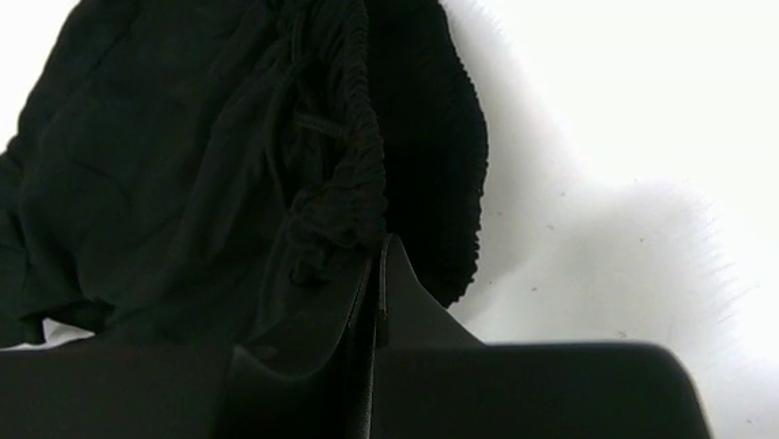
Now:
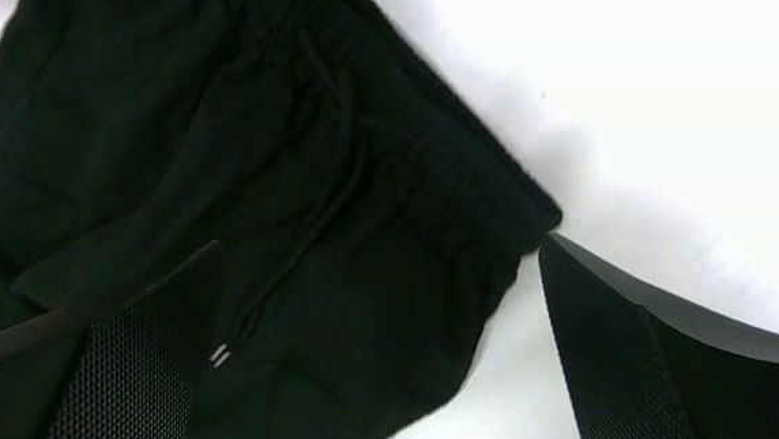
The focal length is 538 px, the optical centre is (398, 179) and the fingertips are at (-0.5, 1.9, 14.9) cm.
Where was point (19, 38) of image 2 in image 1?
[84, 25]
